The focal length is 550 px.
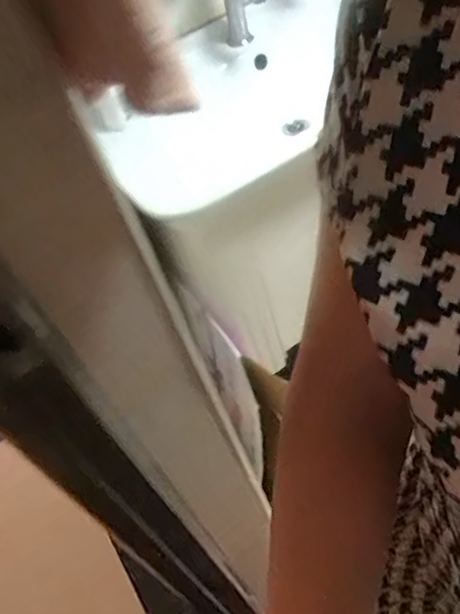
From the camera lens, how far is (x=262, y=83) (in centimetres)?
104.9

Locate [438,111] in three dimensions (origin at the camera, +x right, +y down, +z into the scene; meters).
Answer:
(0.072, -0.067, 0.187)

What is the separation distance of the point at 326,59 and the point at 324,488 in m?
0.976

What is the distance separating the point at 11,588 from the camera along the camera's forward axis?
129.9cm

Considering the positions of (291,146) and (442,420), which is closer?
(442,420)

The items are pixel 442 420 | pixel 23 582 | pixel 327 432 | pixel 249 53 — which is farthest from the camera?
pixel 23 582

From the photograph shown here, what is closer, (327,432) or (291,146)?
(327,432)

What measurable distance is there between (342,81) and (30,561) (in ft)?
4.614

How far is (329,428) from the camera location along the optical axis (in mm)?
335

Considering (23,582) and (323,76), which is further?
(23,582)

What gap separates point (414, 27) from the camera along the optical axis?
0.181 metres

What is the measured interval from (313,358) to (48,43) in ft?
0.851

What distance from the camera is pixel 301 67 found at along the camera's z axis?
1.077 meters

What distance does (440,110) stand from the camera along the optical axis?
18.7 centimetres

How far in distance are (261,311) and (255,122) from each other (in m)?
0.363

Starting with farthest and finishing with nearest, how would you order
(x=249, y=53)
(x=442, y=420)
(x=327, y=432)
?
(x=249, y=53)
(x=327, y=432)
(x=442, y=420)

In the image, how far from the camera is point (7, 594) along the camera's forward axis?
4.223 feet

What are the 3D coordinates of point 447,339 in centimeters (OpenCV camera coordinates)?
(7.7, 1.1, 19.5)

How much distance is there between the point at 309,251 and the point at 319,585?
0.735 meters

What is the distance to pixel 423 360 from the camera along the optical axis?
198mm

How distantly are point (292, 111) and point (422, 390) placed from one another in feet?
3.185

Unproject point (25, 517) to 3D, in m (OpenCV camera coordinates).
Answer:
(-0.488, 0.503, 1.363)

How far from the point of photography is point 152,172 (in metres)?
0.931
